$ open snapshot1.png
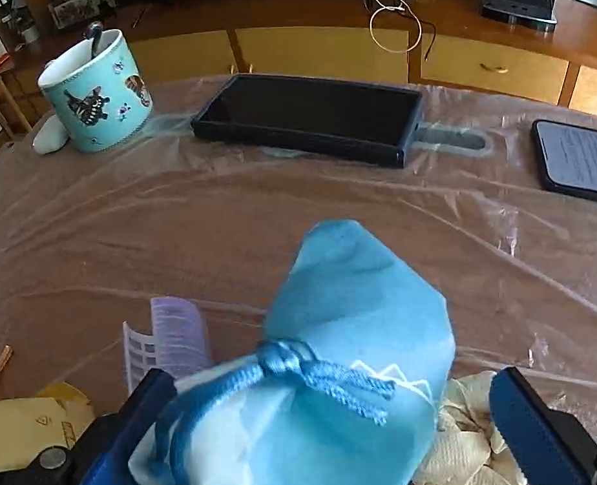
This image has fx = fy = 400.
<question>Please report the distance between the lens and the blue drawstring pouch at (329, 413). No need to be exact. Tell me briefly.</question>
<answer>That's 3 inches.</answer>
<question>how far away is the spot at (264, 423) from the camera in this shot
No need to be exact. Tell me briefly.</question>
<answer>Roughly 3 inches.</answer>
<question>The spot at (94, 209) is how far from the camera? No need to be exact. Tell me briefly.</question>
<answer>Looks like 11 inches.</answer>
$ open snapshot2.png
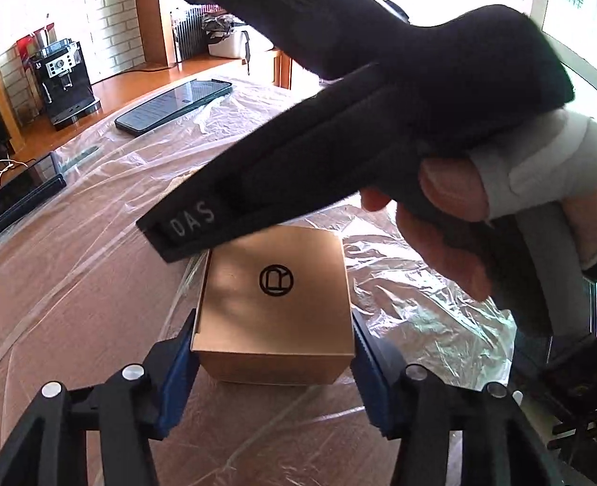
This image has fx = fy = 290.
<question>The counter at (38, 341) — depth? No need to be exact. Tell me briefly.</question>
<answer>5 inches or so.</answer>
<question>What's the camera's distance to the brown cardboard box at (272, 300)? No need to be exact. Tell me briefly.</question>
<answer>The camera is 4 inches from the brown cardboard box at (272, 300).</answer>
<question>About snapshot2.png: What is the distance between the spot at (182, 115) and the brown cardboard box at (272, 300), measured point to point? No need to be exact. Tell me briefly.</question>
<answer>It comes to 10 inches.</answer>
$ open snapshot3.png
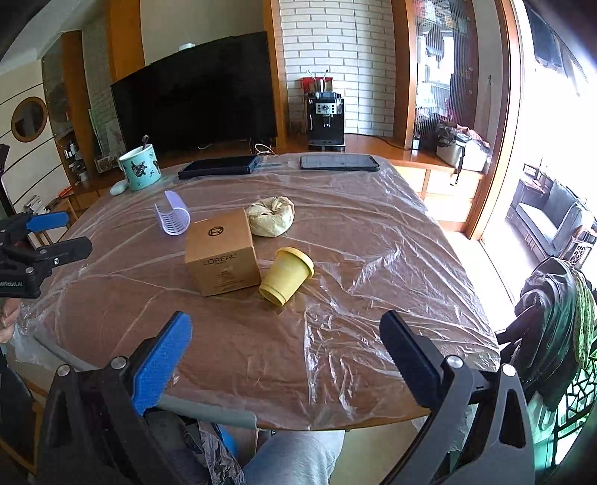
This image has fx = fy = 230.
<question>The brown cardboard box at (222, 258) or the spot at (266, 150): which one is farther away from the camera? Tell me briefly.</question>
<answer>The spot at (266, 150) lies farther out.</answer>
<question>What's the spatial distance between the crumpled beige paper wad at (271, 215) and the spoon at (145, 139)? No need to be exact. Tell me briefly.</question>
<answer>Best guess: 13 inches.</answer>
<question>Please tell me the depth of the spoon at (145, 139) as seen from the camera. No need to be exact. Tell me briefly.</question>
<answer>Approximately 14 inches.</answer>
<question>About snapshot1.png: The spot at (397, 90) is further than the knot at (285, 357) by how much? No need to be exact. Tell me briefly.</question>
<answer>The spot at (397, 90) is 7 inches farther back.</answer>
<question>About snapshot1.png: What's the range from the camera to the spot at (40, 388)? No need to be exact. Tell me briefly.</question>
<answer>Roughly 8 inches from the viewpoint.</answer>
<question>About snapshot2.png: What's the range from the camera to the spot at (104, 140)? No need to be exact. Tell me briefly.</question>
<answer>It's 10 inches away.</answer>
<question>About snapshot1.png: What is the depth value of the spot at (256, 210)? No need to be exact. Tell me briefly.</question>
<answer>Close to 9 inches.</answer>
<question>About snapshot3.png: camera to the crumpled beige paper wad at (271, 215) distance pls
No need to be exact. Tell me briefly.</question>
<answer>About 10 inches from the camera.</answer>
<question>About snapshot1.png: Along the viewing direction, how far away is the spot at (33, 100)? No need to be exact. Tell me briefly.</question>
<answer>I'd say 73 inches.</answer>
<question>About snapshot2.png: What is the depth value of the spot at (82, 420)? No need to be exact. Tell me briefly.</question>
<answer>It's 2 inches away.</answer>
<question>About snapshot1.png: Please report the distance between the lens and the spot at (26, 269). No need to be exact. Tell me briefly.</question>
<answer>Roughly 10 inches.</answer>
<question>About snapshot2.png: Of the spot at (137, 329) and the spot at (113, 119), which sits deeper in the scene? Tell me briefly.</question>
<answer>The spot at (113, 119) lies farther out.</answer>
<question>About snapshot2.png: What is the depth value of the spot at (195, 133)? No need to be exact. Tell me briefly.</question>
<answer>10 inches, roughly.</answer>
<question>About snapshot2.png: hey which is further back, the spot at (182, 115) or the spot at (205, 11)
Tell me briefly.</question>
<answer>The spot at (205, 11).</answer>
